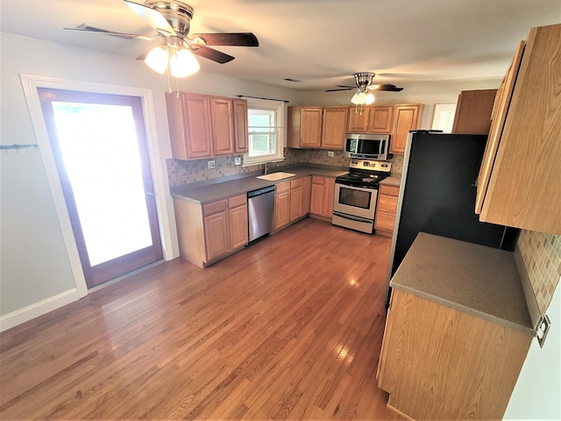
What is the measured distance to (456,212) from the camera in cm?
203

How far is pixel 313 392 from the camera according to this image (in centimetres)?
175

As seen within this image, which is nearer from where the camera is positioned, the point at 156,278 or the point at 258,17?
the point at 258,17

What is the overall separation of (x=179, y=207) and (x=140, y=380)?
1936 mm

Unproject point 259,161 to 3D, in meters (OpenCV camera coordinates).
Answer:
(-0.38, -0.85, 4.46)

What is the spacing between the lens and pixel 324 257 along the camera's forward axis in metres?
3.56

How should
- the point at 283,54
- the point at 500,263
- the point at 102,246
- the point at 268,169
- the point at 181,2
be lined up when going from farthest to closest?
the point at 268,169 > the point at 102,246 > the point at 283,54 > the point at 500,263 > the point at 181,2

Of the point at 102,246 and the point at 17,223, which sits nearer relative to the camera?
the point at 17,223

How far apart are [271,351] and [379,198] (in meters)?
2.94

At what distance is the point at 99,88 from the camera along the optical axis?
244 centimetres

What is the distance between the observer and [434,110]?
4012 mm

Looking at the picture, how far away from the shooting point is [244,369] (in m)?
1.90

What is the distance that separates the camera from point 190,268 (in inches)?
127

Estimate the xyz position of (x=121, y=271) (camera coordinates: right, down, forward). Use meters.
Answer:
(-1.87, 0.72, 3.00)

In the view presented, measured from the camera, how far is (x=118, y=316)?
2412 mm

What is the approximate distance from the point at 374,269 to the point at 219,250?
2.01m

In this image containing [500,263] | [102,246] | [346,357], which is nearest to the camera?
[500,263]

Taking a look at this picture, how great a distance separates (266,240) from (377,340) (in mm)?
2265

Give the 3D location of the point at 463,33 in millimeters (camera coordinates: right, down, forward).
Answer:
(1279, -1236, 1787)

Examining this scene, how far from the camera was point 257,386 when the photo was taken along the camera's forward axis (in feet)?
5.84

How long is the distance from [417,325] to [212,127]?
2.96m

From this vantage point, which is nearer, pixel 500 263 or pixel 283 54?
pixel 500 263

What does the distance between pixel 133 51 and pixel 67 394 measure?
280 centimetres
